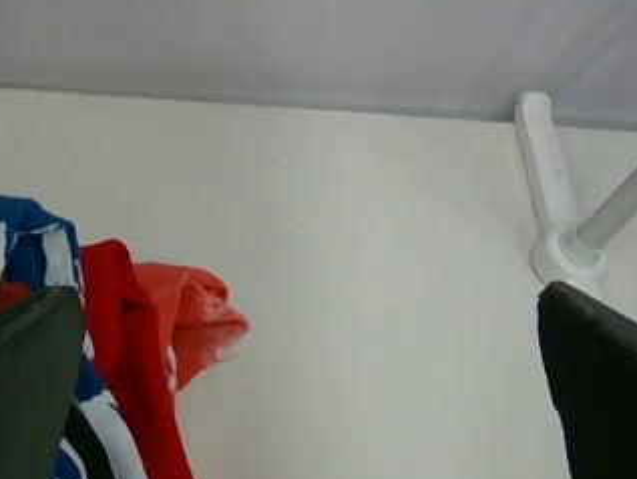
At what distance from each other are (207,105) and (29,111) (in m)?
0.161

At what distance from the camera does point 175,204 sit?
661 millimetres

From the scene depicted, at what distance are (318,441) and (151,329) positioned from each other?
0.189 meters

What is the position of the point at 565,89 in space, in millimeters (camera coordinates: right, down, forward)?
(245, -149, 779)

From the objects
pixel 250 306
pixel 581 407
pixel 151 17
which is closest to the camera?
pixel 581 407

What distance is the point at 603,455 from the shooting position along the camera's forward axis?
0.389 ft

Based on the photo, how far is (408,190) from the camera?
70.9 cm

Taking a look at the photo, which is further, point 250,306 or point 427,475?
point 250,306

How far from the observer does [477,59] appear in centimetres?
73.7

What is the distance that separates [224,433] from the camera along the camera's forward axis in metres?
0.557

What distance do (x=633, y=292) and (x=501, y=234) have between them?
0.399ft

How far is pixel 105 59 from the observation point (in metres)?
0.703

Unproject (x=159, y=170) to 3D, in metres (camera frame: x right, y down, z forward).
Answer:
(-0.138, -0.061, 0.678)

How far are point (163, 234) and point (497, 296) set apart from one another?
0.919 feet

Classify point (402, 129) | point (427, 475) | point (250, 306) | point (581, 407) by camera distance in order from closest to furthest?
point (581, 407) < point (427, 475) < point (250, 306) < point (402, 129)

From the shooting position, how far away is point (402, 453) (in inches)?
22.39

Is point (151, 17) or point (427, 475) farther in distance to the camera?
point (151, 17)

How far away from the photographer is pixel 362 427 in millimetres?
575

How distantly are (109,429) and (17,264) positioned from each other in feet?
0.306

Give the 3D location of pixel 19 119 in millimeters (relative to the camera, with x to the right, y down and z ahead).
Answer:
(-267, -107, 687)

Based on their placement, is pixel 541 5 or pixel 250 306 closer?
pixel 250 306

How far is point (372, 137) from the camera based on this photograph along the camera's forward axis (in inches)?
29.05

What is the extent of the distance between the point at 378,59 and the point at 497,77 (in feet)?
0.400
